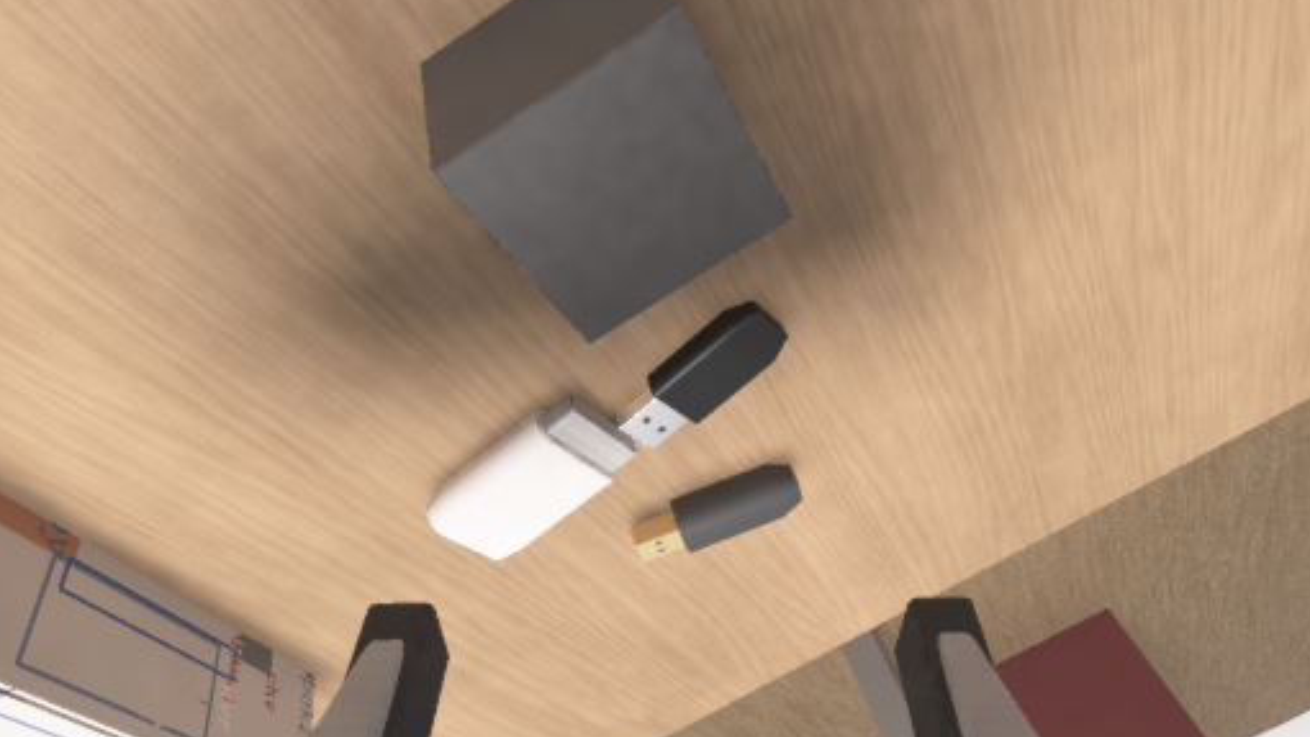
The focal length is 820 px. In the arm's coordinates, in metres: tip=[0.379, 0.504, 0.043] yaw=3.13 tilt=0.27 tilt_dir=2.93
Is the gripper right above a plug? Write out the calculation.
Plug: pixel (705, 373)
Where the gripper would land: (577, 309)
Offset right in the image ≈ 0.025 m
Offset up in the image ≈ -0.017 m
Image right, in the arm's axes = (cos(yaw), sin(yaw)) = (cos(3.13), sin(3.13)) = (-1.000, 0.012)
Image up, in the arm's axes = (-sin(yaw), cos(yaw)) = (-0.012, -1.000)
Move = offset right × image right + offset up × image up = 0.025 × (-1.000, 0.012) + (-0.017) × (-0.012, -1.000) = (-0.025, 0.017) m
New position = tip + move = (0.379, 0.504) + (-0.025, 0.017) = (0.354, 0.521) m
Distance to move = √((-0.025)² + 0.017²) = 0.030 m
Lined up (within 0.02 m)? 0.030 ≥ 0.02, so no
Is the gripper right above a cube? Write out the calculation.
Cube: pixel (597, 139)
Where the gripper would land: (577, 309)
Offset right in the image ≈ 0.000 m
Offset up in the image ≈ 0.055 m
Image right, in the arm's axes = (cos(yaw), sin(yaw)) = (cos(3.13), sin(3.13)) = (-1.000, 0.012)
Image up, in the arm's axes = (-sin(yaw), cos(yaw)) = (-0.012, -1.000)
Move = offset right × image right + offset up × image up = 0.000 × (-1.000, 0.012) + 0.055 × (-0.012, -1.000) = (-0.001, -0.055) m
New position = tip + move = (0.379, 0.504) + (-0.001, -0.055) = (0.378, 0.449) m
Distance to move = √((-0.001)² + (-0.055)²) = 0.055 m
Lined up (within 0.02 m)? 0.055 ≥ 0.02, so no
